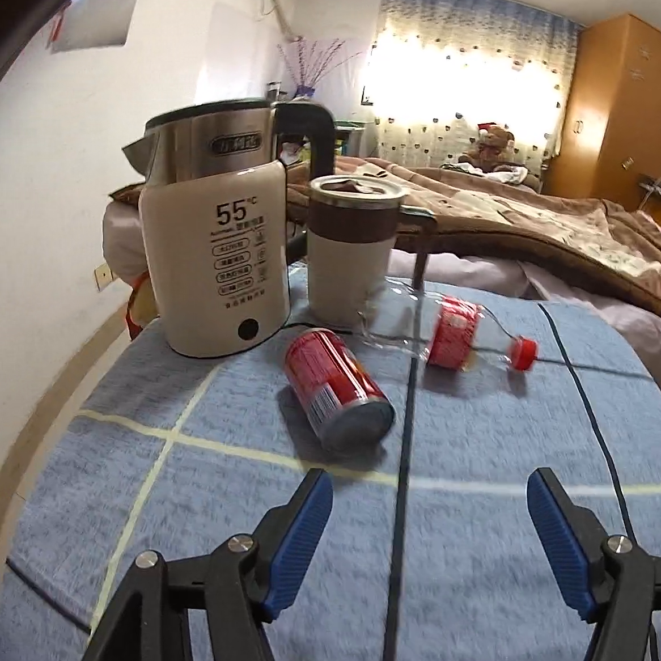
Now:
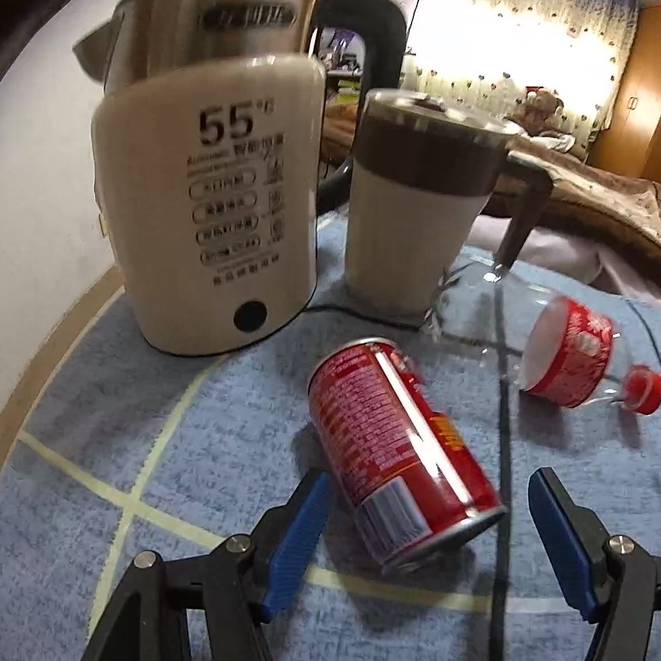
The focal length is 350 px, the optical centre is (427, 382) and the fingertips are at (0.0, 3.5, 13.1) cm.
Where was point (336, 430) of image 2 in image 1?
[298, 373]
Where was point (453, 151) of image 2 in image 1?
[366, 214]
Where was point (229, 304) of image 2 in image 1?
[234, 321]
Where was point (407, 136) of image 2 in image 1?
[336, 210]
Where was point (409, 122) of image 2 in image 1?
[335, 202]
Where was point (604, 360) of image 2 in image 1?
[471, 331]
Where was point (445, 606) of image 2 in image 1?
[365, 479]
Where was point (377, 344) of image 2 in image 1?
[322, 331]
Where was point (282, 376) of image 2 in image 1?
[269, 363]
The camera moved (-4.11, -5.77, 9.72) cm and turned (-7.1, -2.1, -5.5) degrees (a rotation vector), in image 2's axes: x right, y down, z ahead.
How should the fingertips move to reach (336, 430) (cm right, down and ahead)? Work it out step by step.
Same point in image 1: (298, 373)
Lens distortion: small
Without the rotation = (298, 373) rotated by (7.1, 2.1, 5.5) degrees = (314, 318)
Shift in y = 318 - 430 = -112 px
Pixels from centre = 318 - 382 = -64 px
Depth = (focal length * move down - pixels from centre * move ahead) / shift = (350 * (-5.77) - (-64) * 9.72) / (-112) = (-2019.5 - (-622.08)) / (-112) = -1397.42 / (-112) = 12.5 cm
Right of the camera: about -3.4 cm
Down from the camera: about 1.7 cm
Offset = (right, down, depth) - fingertips = (-3.4, 1.7, 12.5) - (0.0, 3.5, 13.1) = (-3.4, -1.8, -0.6) cm
Between the fingers? maybe
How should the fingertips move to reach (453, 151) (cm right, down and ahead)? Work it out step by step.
Same point in image 1: (366, 214)
Lens distortion: too large to triangulate
Estimated depth: about 13.9 cm
Right of the camera: about 1.2 cm
Down from the camera: about -11.0 cm
Offset = (right, down, depth) - fingertips = (1.2, -11.0, 13.9) - (0.0, 3.5, 13.1) = (1.2, -14.5, 0.8) cm
Between the fingers? no
